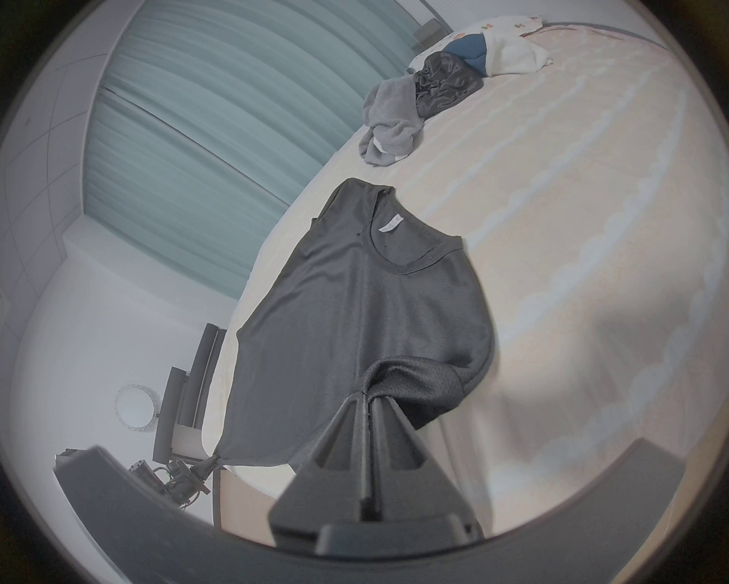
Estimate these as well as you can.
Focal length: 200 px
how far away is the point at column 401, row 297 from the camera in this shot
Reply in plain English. The camera's distance to the point at column 401, row 297 comes out to 171mm.
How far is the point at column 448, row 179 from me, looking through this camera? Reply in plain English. The depth of the point at column 448, row 179 is 206mm.
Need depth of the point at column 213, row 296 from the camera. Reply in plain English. In this image, the depth of the point at column 213, row 296 is roughly 2137mm.
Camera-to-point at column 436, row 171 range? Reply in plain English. In camera coordinates, the point at column 436, row 171 has a depth of 230mm.
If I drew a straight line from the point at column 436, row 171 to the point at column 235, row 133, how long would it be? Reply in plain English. The 3D distance between the point at column 436, row 171 and the point at column 235, row 133 comes to 1658mm.
